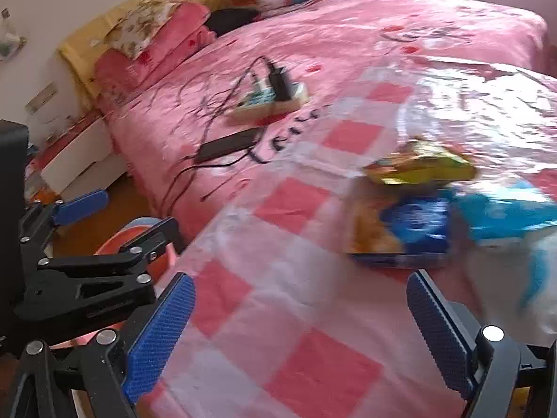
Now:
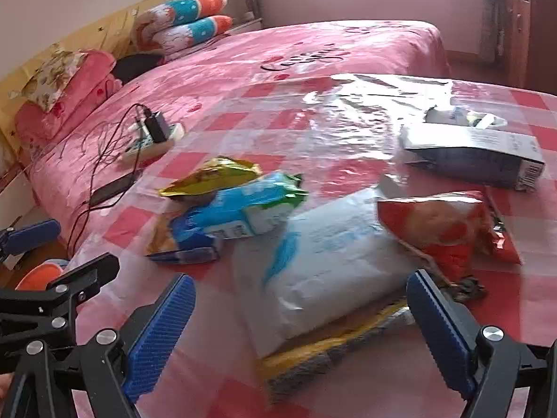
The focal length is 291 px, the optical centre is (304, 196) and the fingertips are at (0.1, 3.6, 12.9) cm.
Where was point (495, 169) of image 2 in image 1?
out of view
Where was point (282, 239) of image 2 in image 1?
[531, 256]
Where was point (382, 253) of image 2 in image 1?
out of view
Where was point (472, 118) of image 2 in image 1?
out of view
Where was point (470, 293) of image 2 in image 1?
out of view
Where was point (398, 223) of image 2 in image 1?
out of view
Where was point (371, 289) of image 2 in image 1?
out of view
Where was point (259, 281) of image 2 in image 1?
[514, 300]
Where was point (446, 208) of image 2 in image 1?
out of view
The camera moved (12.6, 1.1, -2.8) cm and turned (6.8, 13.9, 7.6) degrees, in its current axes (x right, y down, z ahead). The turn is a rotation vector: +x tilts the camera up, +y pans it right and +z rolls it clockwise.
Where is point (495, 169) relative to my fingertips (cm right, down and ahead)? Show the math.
In image 1: out of view, so can't triangulate
Depth by eye ≈ 20.9 cm
Right of the camera ≈ 16.4 cm
Down from the camera ≈ -2.3 cm
Offset = (right, down, depth) − fingertips = (16.4, -2.3, 20.9) − (0.1, 3.6, 12.9) = (16.3, -5.9, 8.0) cm
If I closed now, would that point be between the fingertips? no
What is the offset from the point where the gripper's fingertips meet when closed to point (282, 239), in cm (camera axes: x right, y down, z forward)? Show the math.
In image 1: (531, 256)
Lens distortion: too large to triangulate
Depth by eye ≈ 19.3 cm
Right of the camera = (x − centre x) × depth / focal length = (282 − 304) × 19.3 / 291 = -1.5 cm
Down from the camera = (y − centre y) × depth / focal length = (239 − 196) × 19.3 / 291 = 2.9 cm
Offset = (right, down, depth) − fingertips = (-1.5, 2.9, 19.3) − (0.1, 3.6, 12.9) = (-1.6, -0.7, 6.4) cm
If I closed now, would that point be between the fingertips? no
